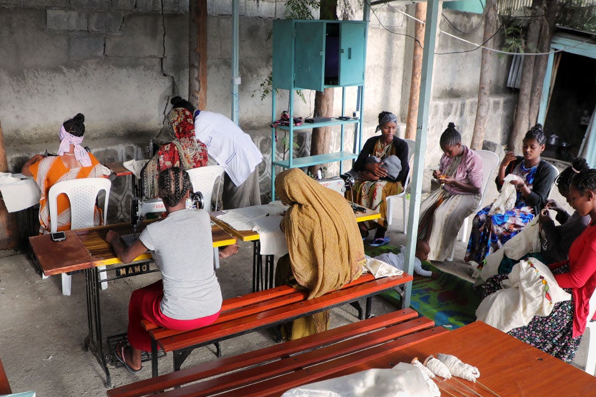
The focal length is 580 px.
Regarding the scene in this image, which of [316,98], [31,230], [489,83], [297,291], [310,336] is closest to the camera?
[310,336]

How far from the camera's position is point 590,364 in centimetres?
385

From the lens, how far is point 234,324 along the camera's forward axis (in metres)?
3.30

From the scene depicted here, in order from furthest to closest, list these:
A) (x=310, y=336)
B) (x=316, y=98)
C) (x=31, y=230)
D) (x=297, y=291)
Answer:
(x=316, y=98)
(x=31, y=230)
(x=297, y=291)
(x=310, y=336)

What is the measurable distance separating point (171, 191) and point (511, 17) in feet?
29.2

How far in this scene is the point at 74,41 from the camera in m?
6.09

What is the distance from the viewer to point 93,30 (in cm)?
617

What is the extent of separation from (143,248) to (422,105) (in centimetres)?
210

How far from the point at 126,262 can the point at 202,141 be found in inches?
104

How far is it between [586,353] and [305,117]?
5.03 m

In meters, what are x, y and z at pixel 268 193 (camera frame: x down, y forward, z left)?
(-0.06, 7.80, 0.39)

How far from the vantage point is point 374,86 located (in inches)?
342

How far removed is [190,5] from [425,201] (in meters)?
3.23

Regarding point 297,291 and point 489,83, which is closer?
point 297,291

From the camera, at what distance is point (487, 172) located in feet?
18.5

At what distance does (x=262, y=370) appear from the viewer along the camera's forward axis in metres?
2.73

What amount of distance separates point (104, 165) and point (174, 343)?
333 centimetres

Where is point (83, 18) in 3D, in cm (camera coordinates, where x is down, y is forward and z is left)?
(-188, 607, 224)

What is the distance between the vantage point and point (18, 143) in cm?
601

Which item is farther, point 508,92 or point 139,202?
point 508,92

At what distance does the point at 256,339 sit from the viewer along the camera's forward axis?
421 centimetres

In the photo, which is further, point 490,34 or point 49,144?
point 490,34

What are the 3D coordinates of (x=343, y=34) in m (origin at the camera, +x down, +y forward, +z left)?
(-1.91, 6.81, -0.53)
